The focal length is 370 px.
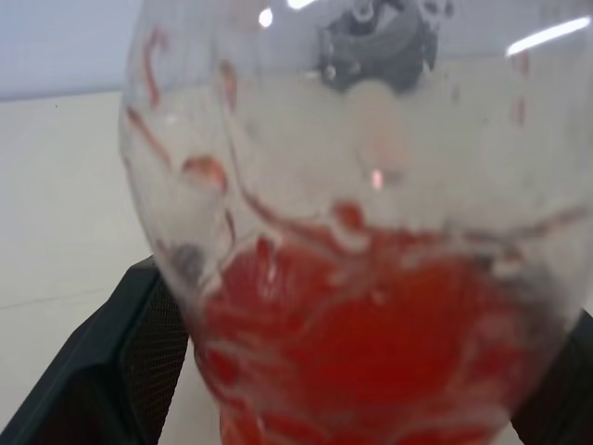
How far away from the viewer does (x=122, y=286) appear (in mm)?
70

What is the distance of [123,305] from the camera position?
0.066 metres

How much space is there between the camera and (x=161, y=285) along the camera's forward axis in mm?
73
